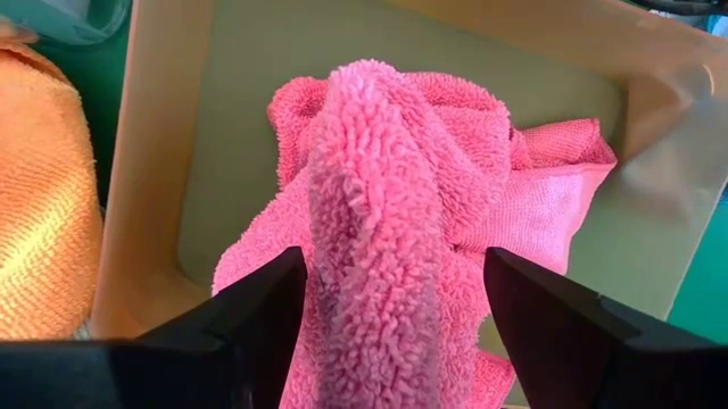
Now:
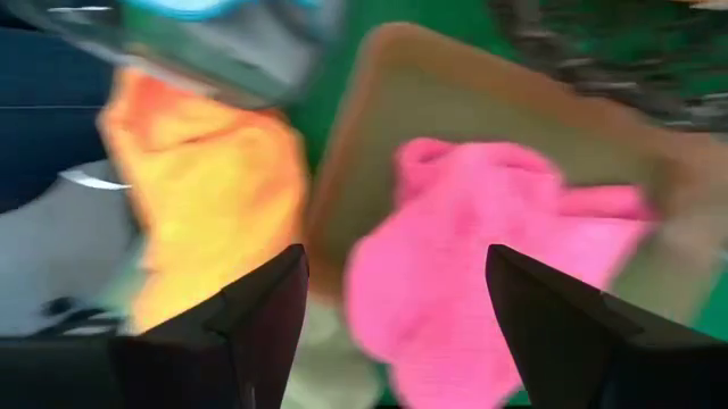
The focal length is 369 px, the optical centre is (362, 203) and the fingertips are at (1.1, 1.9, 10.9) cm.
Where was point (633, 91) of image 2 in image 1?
out of view
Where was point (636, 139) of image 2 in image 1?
[597, 50]
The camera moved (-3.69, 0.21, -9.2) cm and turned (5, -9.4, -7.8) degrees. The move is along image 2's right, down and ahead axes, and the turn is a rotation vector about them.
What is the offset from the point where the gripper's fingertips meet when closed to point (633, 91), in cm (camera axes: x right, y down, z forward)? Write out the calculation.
Same point in image 1: out of view, so can't triangulate
Depth by eye: about 18.7 cm
Right of the camera: about 13.9 cm
Down from the camera: about -5.8 cm
Offset = (right, down, depth) - fingertips = (13.9, -5.8, 18.7) - (1.1, 1.9, 10.9) = (12.8, -7.7, 7.8) cm
Between the fingers? no
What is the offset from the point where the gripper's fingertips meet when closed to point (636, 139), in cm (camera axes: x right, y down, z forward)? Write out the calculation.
Same point in image 1: (597, 50)
Lens distortion: small
Corrected for the turn = (597, 50) rotated by (-5, 9.4, 7.8) degrees = (703, 109)
Shift in x = 703 - 636 = 67 px
Pixels from centre = 703 - 362 = 341 px
Depth = (focal length * move right - pixels from centre * move ahead) / shift = (369 * (-3.69) - 341 * (-9.2)) / 67 = (-1361.61 - (-3137.2)) / 67 = 1775.59 / 67 = 26.5 cm
Right of the camera: about 19.9 cm
Down from the camera: about -4.7 cm
Offset = (right, down, depth) - fingertips = (19.9, -4.7, 26.5) - (1.1, 1.9, 10.9) = (18.8, -6.6, 15.6) cm
Between the fingers? no
